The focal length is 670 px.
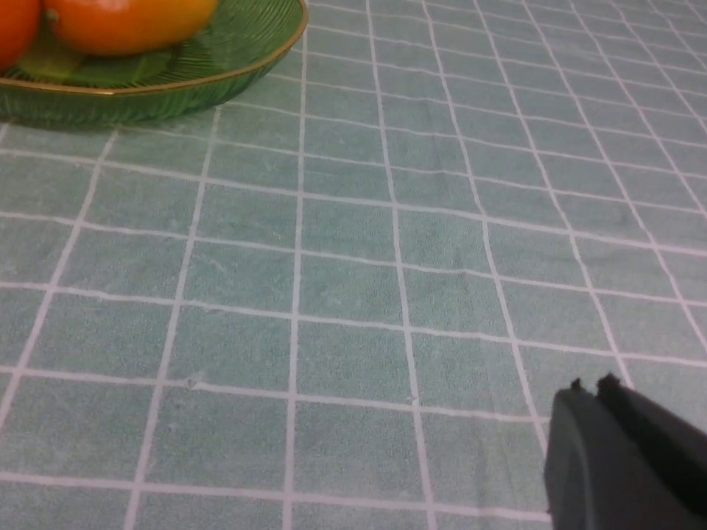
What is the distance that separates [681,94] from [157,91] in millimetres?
392

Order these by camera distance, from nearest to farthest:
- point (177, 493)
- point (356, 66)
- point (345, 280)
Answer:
point (177, 493) < point (345, 280) < point (356, 66)

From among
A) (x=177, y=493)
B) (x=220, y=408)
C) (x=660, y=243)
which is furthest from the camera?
(x=660, y=243)

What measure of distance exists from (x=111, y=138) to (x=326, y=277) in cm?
13.5

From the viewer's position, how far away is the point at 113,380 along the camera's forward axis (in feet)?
0.771

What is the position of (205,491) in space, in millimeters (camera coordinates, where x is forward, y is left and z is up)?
(213, 48, -73)

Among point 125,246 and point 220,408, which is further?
point 125,246

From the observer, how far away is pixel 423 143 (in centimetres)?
39.1

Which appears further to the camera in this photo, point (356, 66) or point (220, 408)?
point (356, 66)

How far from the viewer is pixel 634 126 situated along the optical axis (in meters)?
0.456

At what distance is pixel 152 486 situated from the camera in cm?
21.0

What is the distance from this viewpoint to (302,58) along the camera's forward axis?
17.14 inches

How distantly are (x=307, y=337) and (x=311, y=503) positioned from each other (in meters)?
0.070

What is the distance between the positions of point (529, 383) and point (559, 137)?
0.206 metres

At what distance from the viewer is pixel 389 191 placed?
350mm

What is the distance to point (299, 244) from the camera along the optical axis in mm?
306

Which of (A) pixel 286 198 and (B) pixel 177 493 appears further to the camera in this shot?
(A) pixel 286 198

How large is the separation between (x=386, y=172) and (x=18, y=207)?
7.13 inches

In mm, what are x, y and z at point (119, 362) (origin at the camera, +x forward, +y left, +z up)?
(241, 85, -36)

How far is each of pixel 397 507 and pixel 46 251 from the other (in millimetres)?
172

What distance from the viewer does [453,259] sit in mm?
322

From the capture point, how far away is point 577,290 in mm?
324

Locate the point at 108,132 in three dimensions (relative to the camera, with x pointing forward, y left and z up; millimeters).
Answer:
(336, 124, 67)
